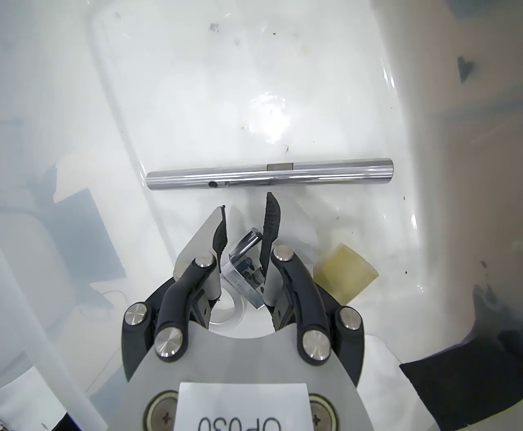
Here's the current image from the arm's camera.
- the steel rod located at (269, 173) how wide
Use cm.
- 1.4 cm.
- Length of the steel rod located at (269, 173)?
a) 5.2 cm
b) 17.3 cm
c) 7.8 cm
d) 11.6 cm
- b
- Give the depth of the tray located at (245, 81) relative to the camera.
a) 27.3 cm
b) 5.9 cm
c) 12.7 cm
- c
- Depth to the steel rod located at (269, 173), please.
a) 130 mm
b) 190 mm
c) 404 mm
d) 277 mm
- a
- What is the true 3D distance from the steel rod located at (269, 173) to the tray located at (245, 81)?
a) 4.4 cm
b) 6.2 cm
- b
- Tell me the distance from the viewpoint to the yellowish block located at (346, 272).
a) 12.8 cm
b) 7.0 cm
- a
